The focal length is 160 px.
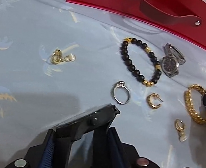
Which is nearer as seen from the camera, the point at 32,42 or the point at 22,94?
the point at 22,94

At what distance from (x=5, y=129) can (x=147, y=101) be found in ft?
0.477

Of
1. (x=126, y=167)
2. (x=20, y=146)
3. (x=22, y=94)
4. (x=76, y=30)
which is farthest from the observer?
(x=76, y=30)

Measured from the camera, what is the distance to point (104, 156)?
114mm

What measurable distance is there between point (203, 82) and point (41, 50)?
0.810ft

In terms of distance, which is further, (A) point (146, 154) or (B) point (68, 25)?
(B) point (68, 25)

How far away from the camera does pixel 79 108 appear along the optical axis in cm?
14.5

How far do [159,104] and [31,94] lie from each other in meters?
0.137

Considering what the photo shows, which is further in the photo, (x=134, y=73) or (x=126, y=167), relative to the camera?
(x=134, y=73)

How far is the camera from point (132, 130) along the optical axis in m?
0.150

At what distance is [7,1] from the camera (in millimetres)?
193

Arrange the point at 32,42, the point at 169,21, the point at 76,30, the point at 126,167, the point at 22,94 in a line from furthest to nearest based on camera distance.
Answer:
the point at 169,21 → the point at 76,30 → the point at 32,42 → the point at 22,94 → the point at 126,167

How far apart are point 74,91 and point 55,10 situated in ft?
0.418

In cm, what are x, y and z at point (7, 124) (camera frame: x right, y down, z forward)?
(-8.0, 3.4, 11.6)

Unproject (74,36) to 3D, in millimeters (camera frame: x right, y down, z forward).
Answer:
(-33, -58, 188)

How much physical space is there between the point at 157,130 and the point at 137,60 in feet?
0.292

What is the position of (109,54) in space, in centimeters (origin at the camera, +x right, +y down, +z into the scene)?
(0.8, -3.5, 19.0)

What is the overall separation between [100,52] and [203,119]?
0.166 metres

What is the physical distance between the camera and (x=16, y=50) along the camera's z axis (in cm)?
15.5

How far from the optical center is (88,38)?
19.4 centimetres

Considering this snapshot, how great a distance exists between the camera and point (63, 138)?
3.97 inches

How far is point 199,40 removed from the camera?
282mm

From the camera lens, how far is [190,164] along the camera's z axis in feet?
0.490
